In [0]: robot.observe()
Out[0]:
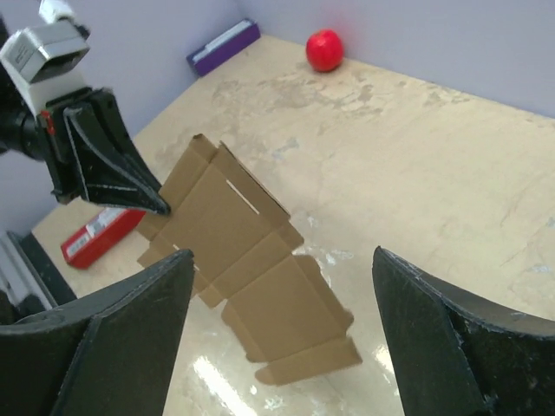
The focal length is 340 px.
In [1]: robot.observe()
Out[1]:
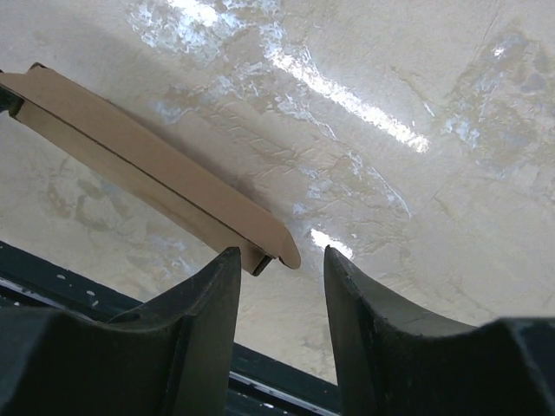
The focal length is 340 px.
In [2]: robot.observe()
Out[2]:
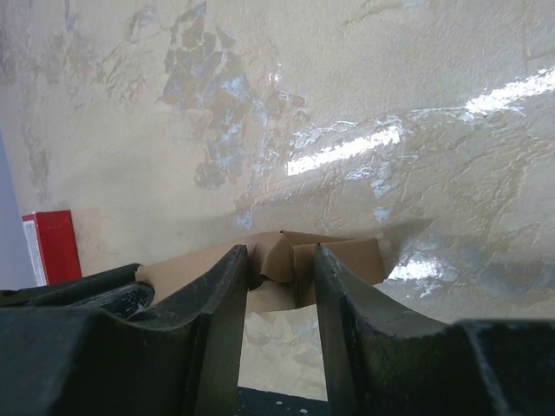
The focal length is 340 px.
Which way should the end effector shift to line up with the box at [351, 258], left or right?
Right

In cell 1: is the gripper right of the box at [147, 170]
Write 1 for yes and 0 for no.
1

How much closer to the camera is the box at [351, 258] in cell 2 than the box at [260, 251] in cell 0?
13.7cm

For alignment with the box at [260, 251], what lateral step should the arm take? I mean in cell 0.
Left: 2.0cm

